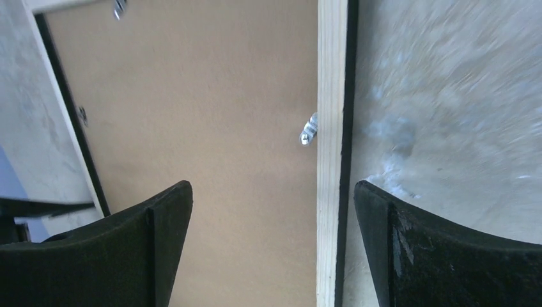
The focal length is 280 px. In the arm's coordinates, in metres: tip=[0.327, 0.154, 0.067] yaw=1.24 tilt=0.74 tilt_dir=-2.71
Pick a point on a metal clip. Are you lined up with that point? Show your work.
Metal clip: at (307, 134)
Where the gripper would land if it went straight down: (315, 155)
Offset right in the picture: about -0.007 m
Offset up in the picture: about 0.014 m
Picture right, in the arm's axes = (cos(yaw), sin(yaw)) = (cos(1.24), sin(1.24)) = (0.325, 0.946)
Picture up, in the arm's axes = (-sin(yaw), cos(yaw)) = (-0.946, 0.325)
Move = offset right * picture right + offset up * picture up = -0.007 * (0.325, 0.946) + 0.014 * (-0.946, 0.325) = (-0.016, -0.002) m
New position = tip + move = (0.327, 0.154) + (-0.016, -0.002) = (0.311, 0.152) m
Distance to move = sqrt((-0.016)^2 + (-0.002)^2) = 0.016 m
Lined up (within 0.02 m)? 0.016 < 0.02, so yes
